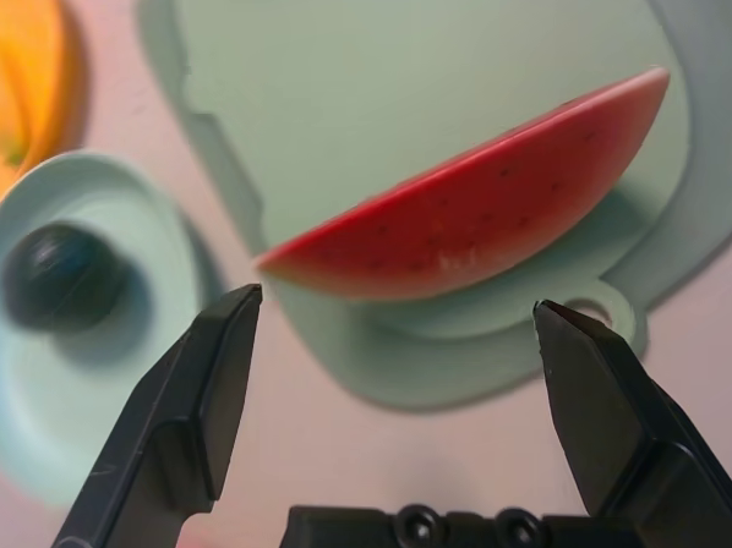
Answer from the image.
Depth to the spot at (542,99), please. About 18.4 cm from the camera.
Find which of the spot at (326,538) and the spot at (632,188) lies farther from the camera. The spot at (632,188) is farther.
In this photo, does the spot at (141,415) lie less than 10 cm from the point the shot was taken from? yes
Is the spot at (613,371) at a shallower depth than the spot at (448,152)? yes
